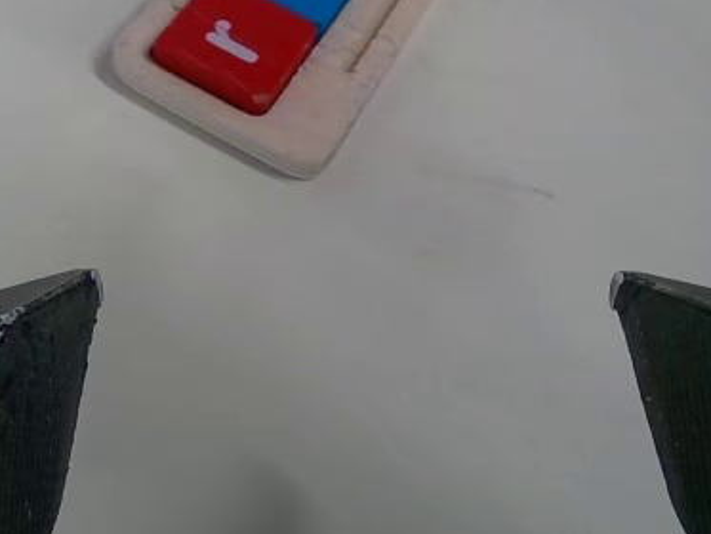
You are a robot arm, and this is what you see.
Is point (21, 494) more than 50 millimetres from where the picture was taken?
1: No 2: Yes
2
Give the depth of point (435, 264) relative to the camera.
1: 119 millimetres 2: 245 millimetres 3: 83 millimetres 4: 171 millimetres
4
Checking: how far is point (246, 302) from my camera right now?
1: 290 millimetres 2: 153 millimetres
2
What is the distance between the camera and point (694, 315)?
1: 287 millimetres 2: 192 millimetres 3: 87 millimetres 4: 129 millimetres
3
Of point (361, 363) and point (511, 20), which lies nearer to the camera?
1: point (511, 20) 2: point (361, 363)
2
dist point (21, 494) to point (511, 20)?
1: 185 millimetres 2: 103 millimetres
1
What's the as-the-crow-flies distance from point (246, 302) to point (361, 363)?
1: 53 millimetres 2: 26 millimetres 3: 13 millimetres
2
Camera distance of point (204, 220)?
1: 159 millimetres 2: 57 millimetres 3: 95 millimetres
1
